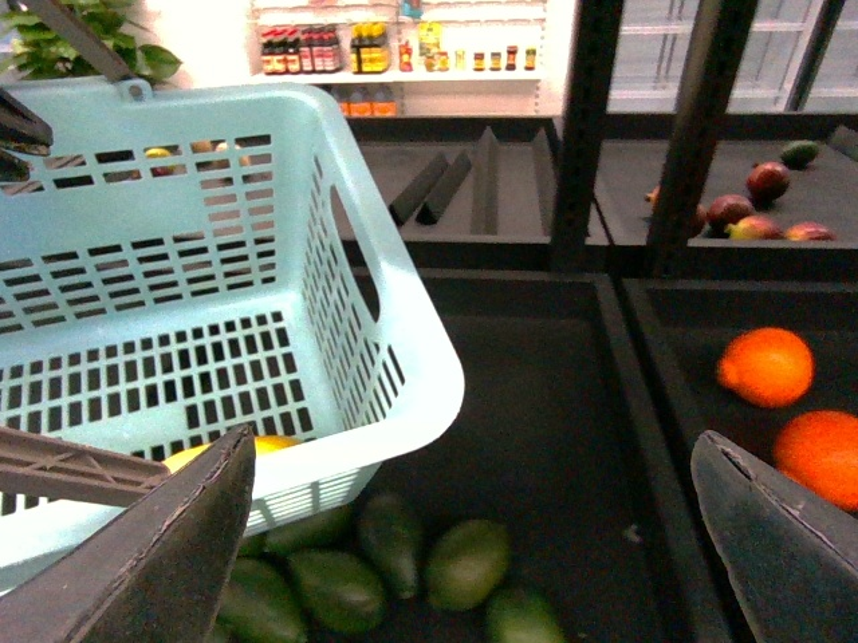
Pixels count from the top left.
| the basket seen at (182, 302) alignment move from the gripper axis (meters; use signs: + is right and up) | [-0.225, -0.144] |
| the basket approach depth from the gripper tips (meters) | 0.337 |
